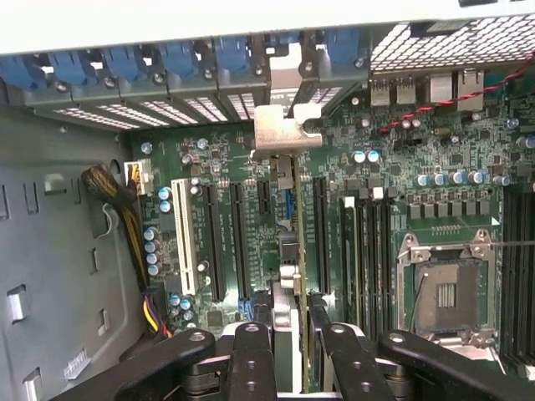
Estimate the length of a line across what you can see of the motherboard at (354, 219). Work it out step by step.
True size ≈ 27.1 cm
Edges: (143, 233), (503, 210)
Apparent size = √((503 − 143)² + (233 − 210)²) = 361 px
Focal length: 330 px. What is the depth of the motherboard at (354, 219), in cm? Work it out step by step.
Depth = focal length × true size / apparent size = 330 × 27.1 / 361 = 24.8 cm
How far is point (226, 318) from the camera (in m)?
0.258
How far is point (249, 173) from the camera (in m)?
0.245
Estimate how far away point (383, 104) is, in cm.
22.2
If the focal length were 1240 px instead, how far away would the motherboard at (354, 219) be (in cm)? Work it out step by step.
Depth = focal length × true size / apparent size = 1240 × 27.1 / 361 = 93.1 cm
